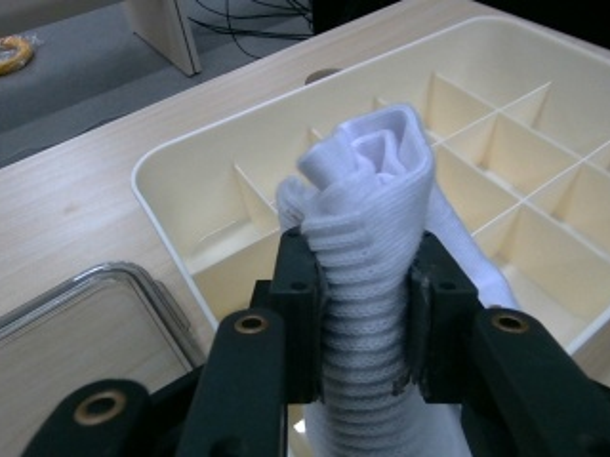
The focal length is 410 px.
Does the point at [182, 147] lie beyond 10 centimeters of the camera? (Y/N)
Y.
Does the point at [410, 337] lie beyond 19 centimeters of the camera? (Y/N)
N.
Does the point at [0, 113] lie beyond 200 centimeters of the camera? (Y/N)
N.
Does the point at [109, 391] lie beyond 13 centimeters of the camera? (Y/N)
N.
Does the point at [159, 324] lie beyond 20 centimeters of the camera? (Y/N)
Y.
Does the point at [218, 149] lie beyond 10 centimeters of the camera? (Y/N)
Y.
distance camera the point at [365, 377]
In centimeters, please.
Approximately 8.9 centimeters.
